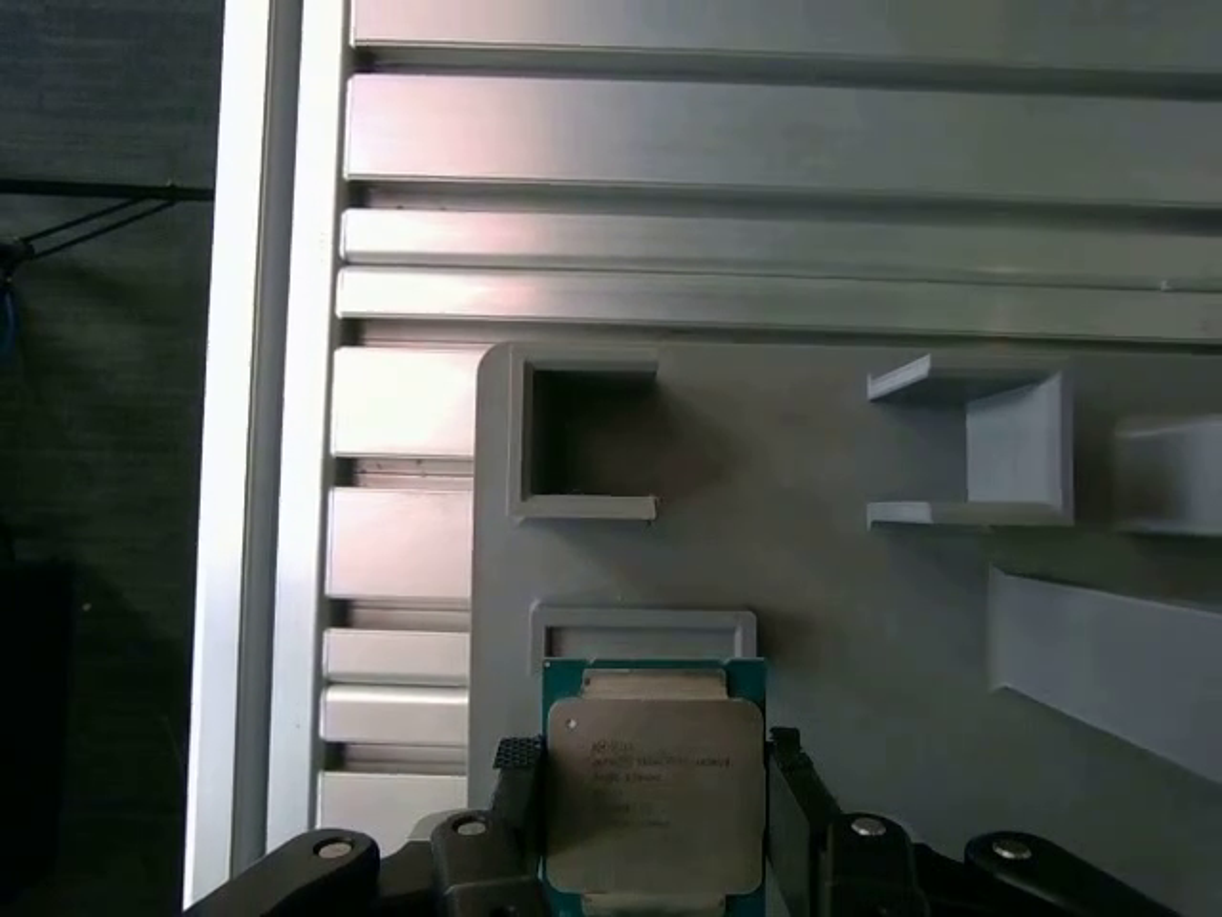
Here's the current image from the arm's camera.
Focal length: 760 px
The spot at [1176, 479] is 27 millimetres above the table.
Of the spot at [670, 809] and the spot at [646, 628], the spot at [670, 809] is higher.
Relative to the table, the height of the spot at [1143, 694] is 63 millimetres.
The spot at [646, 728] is 66 millimetres above the table.
